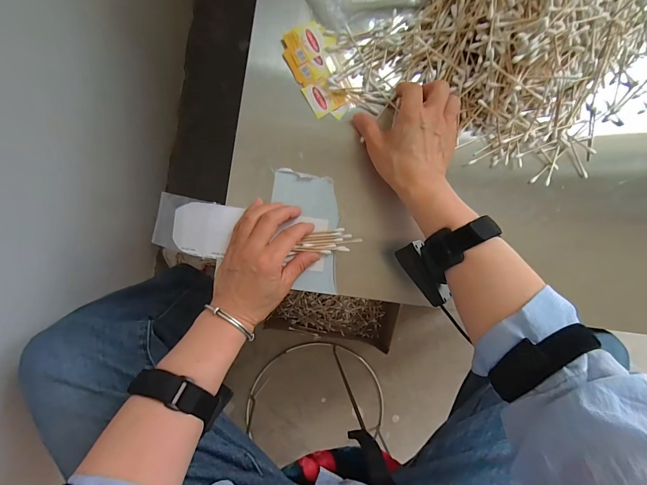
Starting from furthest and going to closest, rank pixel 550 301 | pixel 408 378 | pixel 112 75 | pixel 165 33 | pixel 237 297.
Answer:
1. pixel 408 378
2. pixel 165 33
3. pixel 112 75
4. pixel 237 297
5. pixel 550 301

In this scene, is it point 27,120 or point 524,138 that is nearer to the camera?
point 524,138

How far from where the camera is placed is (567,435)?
0.216 metres

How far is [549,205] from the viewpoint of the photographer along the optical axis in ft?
1.386

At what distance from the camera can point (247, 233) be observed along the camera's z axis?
359mm

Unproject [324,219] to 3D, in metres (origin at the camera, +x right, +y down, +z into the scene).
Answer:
(0.001, -0.028, 0.401)

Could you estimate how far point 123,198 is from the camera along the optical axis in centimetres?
73.5

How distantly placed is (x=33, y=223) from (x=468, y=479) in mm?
710

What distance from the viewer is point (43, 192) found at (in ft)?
1.831

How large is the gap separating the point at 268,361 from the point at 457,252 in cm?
69.1

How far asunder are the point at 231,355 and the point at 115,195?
0.560 m

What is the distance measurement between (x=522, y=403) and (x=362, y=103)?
0.344 m

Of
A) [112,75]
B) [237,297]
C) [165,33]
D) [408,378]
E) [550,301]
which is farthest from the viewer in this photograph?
[408,378]

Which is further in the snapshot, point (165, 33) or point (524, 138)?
point (165, 33)

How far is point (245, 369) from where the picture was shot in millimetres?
868

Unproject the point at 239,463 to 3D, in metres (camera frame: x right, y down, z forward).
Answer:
(-0.096, 0.254, 0.385)

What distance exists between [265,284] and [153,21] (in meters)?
0.735

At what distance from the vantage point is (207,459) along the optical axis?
0.375 metres

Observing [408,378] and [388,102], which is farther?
[408,378]

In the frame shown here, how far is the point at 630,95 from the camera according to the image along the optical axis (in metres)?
0.433

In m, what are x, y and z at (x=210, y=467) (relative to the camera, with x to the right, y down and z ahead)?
(-0.122, 0.244, 0.363)

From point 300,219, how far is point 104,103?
0.561m

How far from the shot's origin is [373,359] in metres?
0.879
